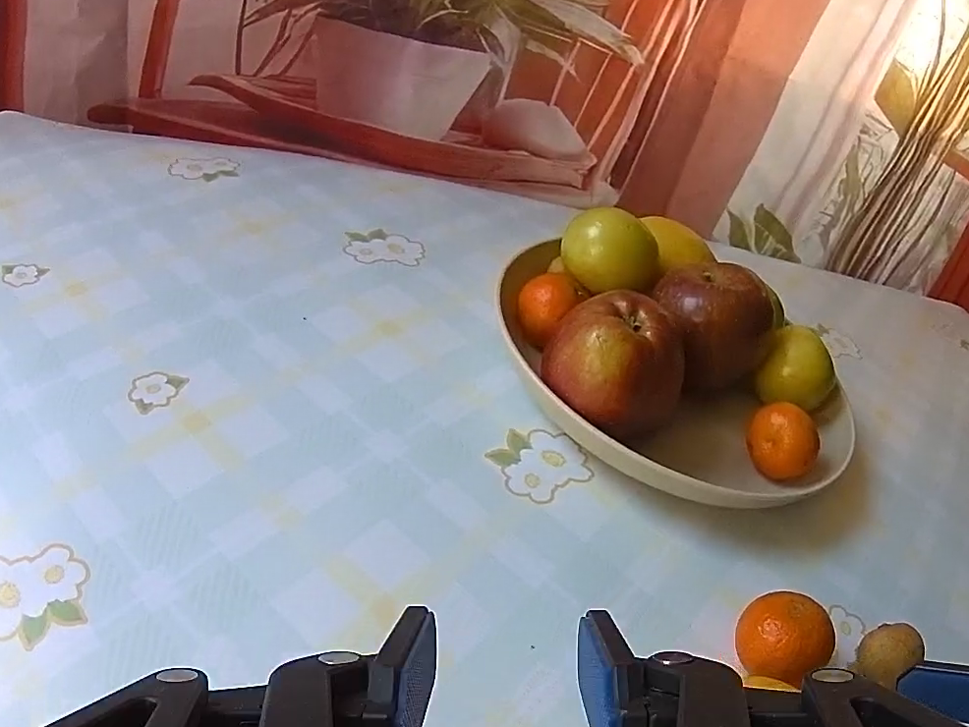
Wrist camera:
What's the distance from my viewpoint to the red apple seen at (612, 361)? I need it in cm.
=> 28.2
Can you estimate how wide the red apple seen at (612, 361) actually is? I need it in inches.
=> 2.3
